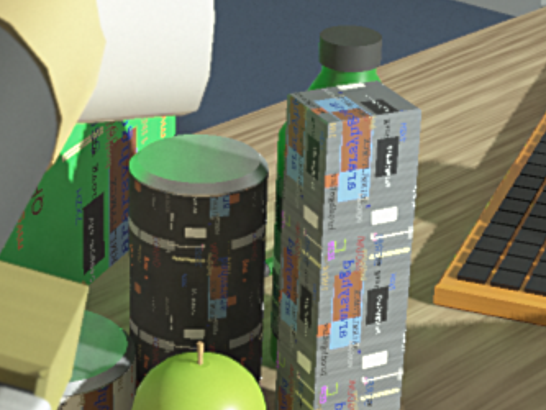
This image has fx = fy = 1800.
Query: How long would a straight line from the box near (345, 273) to point (507, 173) be in millimeters?
Result: Approximately 357 mm.
Query: How long would a straight line from point (135, 130) to point (54, 169) be in millimeters?
Result: Approximately 92 mm.
Query: How long would a straight line from point (163, 269) to point (145, 54) be in millimeters?
Result: Approximately 379 mm.
Query: How long would a straight line from point (161, 181) to point (4, 271) be in millimeters?
Result: Approximately 463 mm.
